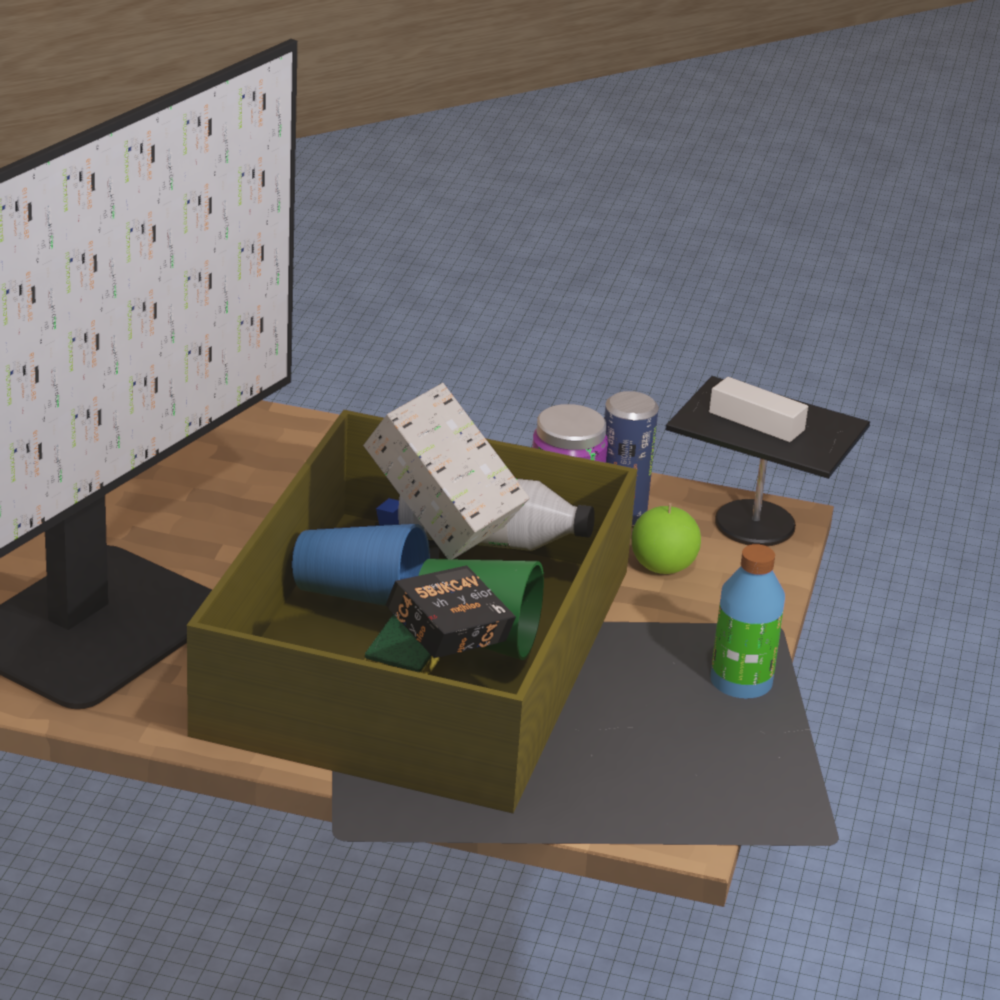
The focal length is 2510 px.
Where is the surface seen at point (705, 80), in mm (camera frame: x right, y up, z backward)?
(436, 890, -5326)

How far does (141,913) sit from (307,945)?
20.6cm

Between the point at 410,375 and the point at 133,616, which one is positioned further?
the point at 410,375

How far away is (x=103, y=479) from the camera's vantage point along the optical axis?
227.1 centimetres

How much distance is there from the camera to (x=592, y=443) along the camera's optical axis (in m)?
2.461

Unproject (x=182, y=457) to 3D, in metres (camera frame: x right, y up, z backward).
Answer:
(-0.331, 0.044, -2.615)

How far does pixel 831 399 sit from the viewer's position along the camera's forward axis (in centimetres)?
418.0

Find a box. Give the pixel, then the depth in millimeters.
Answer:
[450, 611], 2195 millimeters

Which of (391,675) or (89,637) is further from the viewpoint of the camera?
(89,637)

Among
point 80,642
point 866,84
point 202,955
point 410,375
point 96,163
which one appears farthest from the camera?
point 866,84

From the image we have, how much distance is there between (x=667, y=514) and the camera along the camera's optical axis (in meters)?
2.457

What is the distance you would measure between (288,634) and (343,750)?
0.694 feet

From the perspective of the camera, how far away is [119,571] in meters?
2.411

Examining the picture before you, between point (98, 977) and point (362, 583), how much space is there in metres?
0.823

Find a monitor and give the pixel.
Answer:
(134, 350)

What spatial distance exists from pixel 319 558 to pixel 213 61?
2594 millimetres

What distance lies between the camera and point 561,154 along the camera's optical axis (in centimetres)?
495.7

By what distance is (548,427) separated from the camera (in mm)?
2465

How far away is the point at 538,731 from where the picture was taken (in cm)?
218.8
